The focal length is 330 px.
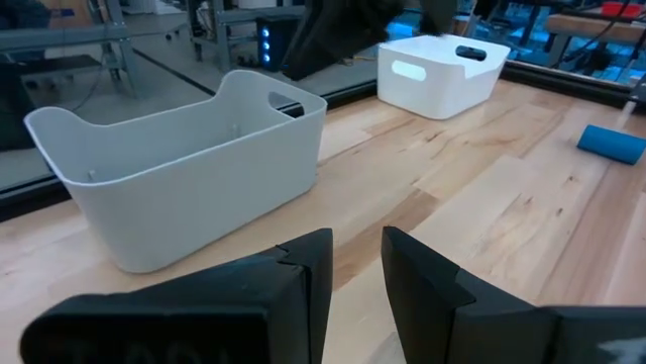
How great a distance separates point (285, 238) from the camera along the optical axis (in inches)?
10.25

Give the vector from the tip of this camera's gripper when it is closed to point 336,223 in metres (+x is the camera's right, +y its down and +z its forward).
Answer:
(-0.001, 0.013, 0.168)

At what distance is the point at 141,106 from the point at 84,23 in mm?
661

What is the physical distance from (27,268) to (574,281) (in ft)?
1.275

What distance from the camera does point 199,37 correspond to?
3.352 metres

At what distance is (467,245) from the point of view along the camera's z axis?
0.264 m

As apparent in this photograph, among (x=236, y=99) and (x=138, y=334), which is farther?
(x=236, y=99)

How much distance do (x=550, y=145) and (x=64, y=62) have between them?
3.031 meters

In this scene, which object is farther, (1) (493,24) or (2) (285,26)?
(1) (493,24)

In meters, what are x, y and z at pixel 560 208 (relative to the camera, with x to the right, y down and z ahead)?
(0.225, 0.022, 0.311)

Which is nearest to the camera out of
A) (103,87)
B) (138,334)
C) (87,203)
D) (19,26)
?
(138,334)

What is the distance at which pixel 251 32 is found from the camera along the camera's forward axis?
3.335 m

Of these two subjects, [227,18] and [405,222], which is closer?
[405,222]

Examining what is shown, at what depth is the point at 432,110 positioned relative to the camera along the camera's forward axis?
46.2cm

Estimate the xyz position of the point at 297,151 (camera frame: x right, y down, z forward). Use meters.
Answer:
(-0.024, -0.028, 0.268)

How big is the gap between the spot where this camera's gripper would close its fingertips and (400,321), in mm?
30

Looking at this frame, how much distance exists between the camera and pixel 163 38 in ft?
13.121

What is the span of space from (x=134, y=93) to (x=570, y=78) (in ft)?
9.416

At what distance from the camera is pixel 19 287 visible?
0.211 meters

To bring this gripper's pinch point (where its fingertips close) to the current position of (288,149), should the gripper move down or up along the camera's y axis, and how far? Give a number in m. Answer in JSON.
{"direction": "up", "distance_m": 0.048}

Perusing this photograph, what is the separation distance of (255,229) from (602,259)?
0.278 metres

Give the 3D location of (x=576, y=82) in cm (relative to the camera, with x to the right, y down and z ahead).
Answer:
(46.6, -19.2, 60.3)

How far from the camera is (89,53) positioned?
2.500 m

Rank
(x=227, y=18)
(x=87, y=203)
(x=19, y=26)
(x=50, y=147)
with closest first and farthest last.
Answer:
1. (x=87, y=203)
2. (x=50, y=147)
3. (x=19, y=26)
4. (x=227, y=18)

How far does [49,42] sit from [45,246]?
269.2cm

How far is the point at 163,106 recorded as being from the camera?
243.8 centimetres

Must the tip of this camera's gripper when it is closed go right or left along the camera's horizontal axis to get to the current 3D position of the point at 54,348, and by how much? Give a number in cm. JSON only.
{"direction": "left", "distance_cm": 4.1}
